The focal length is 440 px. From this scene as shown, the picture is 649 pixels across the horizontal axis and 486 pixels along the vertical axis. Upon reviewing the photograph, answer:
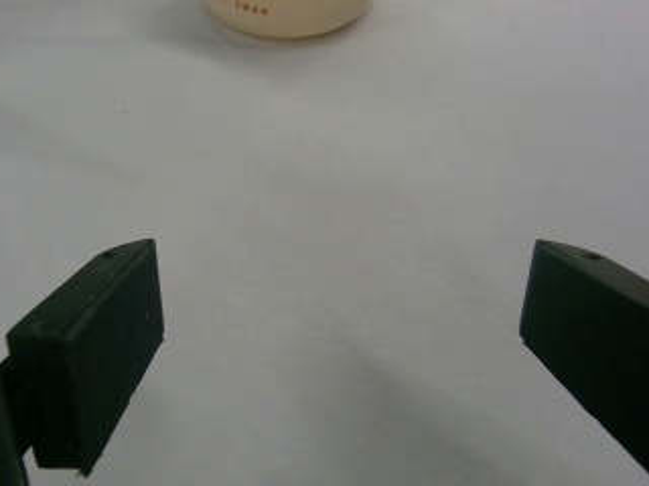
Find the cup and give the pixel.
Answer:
(286, 17)

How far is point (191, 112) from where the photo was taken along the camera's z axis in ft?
0.664

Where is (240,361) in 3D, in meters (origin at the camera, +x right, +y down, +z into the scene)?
(-0.027, 0.038, 0.141)

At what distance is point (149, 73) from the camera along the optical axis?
0.711 ft

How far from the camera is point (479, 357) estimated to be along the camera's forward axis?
0.146m

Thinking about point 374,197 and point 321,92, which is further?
point 321,92

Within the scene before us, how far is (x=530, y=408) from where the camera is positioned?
0.452 ft

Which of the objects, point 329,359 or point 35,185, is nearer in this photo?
point 329,359

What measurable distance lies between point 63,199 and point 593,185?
0.711 feet

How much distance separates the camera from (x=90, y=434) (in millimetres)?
65

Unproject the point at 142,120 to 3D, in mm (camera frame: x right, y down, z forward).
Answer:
(-84, -57, 199)

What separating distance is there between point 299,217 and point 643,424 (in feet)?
0.404

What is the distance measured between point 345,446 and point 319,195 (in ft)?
0.306

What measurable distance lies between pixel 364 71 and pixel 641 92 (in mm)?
134

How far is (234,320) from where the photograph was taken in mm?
148

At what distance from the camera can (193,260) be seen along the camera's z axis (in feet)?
0.524

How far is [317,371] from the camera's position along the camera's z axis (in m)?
0.140

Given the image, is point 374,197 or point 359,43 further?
point 359,43
